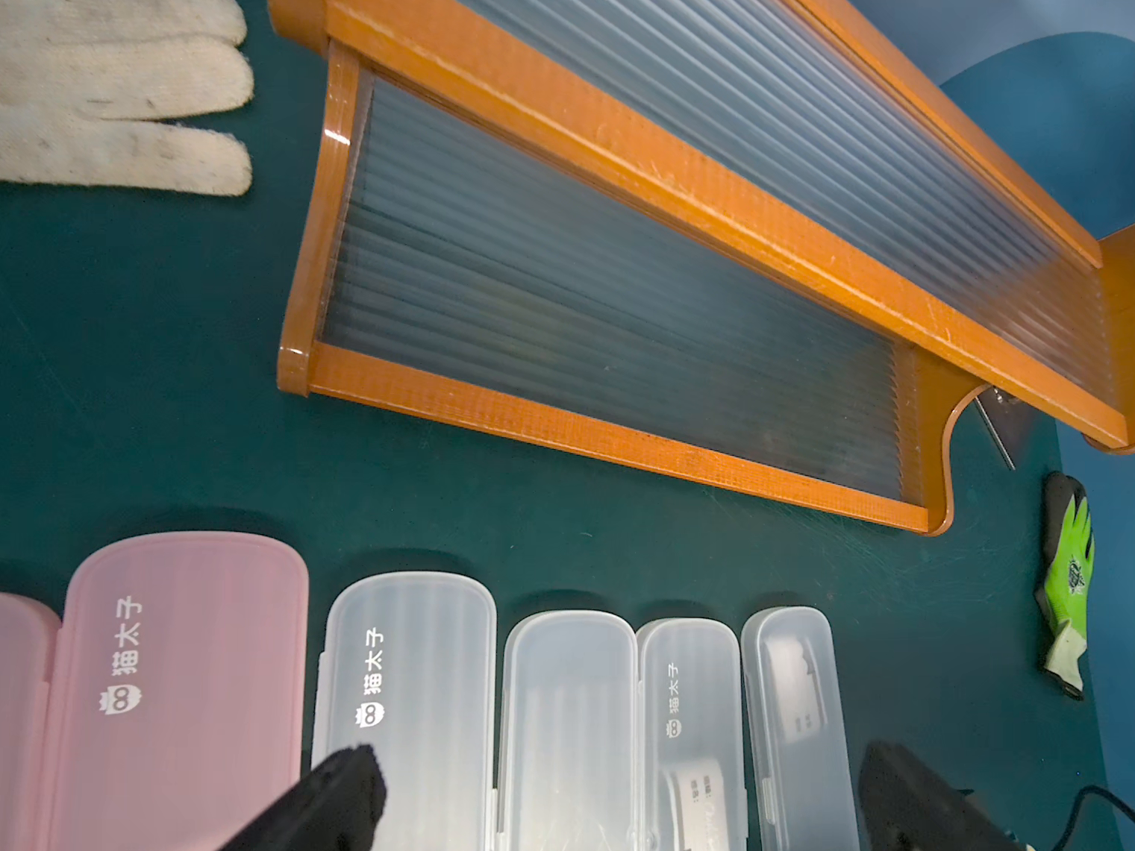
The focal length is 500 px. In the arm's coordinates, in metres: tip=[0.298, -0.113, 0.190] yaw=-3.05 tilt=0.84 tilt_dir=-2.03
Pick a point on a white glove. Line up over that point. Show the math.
White glove: at (51, 68)
Where the gripper would land: (446, 659)
Error right in the picture ≈ -0.166 m
Error up in the picture ≈ 0.221 m
Picture right, in the arm's axes = (cos(yaw), sin(yaw)) = (cos(-3.05), sin(-3.05)) = (-0.996, -0.091)
Picture up, in the arm's axes = (-sin(yaw), cos(yaw)) = (0.091, -0.996)
Move = error right × picture right + error up × picture up = -0.166 × (-0.996, -0.091) + 0.221 × (0.091, -0.996) = (0.185, -0.205) m
New position = tip + move = (0.298, -0.113) + (0.185, -0.205) = (0.483, -0.318) m
Length of the move = √(0.185² + (-0.205)²) = 0.276 m
Lined up before moving (within 0.02 m)? 0.276 ≥ 0.02, so no
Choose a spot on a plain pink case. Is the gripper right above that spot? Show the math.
Plain pink case: at (171, 764)
Where the gripper would land: (446, 659)
Error right in the picture ≈ -0.094 m
Error up in the picture ≈ -0.029 m
Picture right, in the arm's axes = (cos(yaw), sin(yaw)) = (cos(-3.05), sin(-3.05)) = (-0.996, -0.091)
Picture up, in the arm's axes = (-sin(yaw), cos(yaw)) = (0.091, -0.996)
Move = error right × picture right + error up × picture up = -0.094 × (-0.996, -0.091) + (-0.029) × (0.091, -0.996) = (0.091, 0.037) m
New position = tip + move = (0.298, -0.113) + (0.091, 0.037) = (0.389, -0.076) m
Length of the move = √(0.091² + 0.037²) = 0.098 m
Lined up (within 0.02 m)? 0.098 ≥ 0.02, so no
